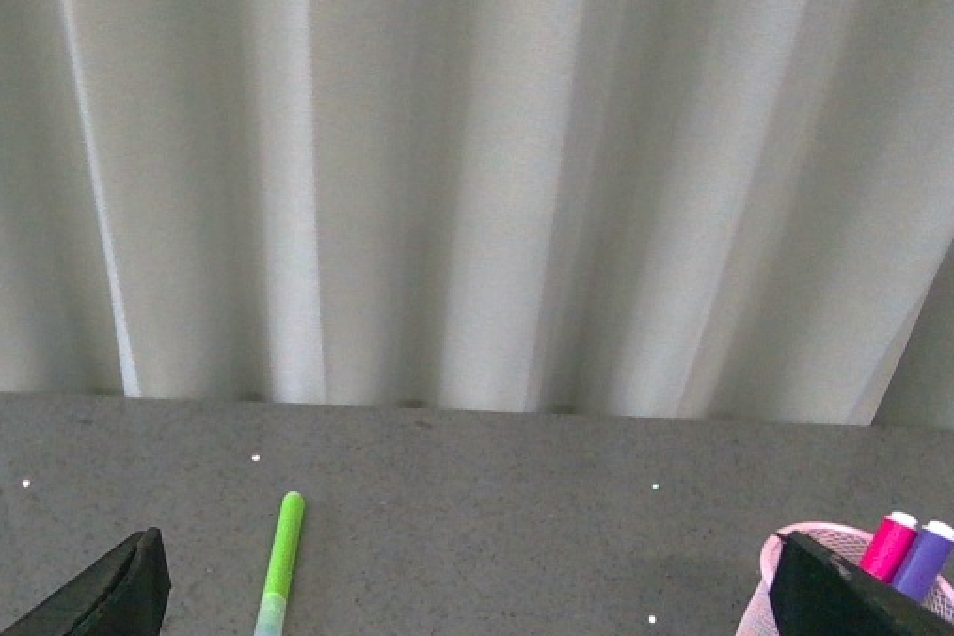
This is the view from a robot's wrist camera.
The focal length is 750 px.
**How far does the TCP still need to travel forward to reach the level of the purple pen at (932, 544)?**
roughly 17 centimeters

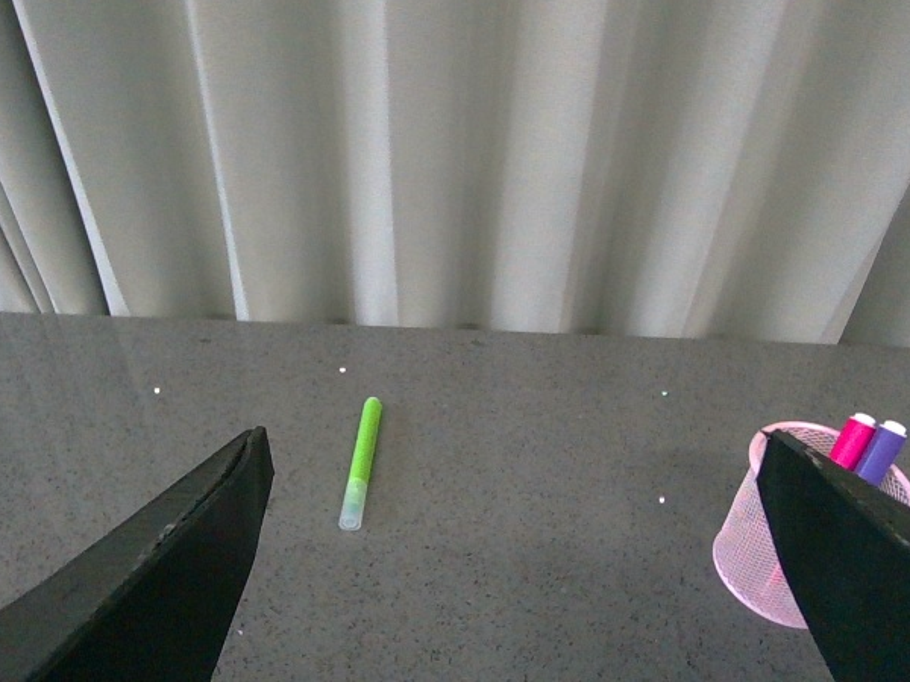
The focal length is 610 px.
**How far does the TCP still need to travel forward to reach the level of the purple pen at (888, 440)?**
roughly 18 centimeters

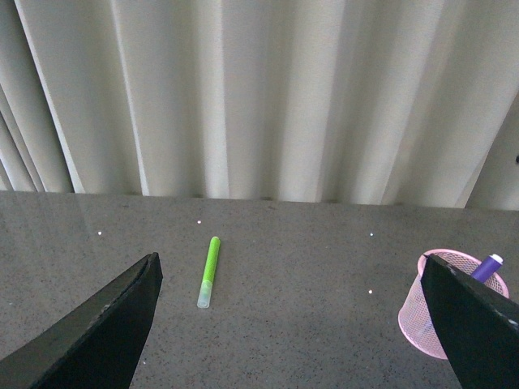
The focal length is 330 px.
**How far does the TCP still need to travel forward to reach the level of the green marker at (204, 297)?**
roughly 23 centimeters

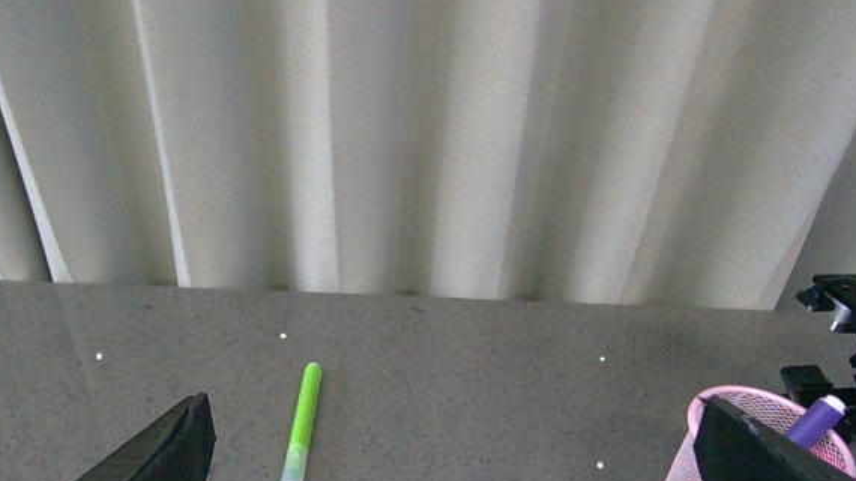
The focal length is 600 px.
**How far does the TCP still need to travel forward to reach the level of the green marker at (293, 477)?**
roughly 23 centimeters

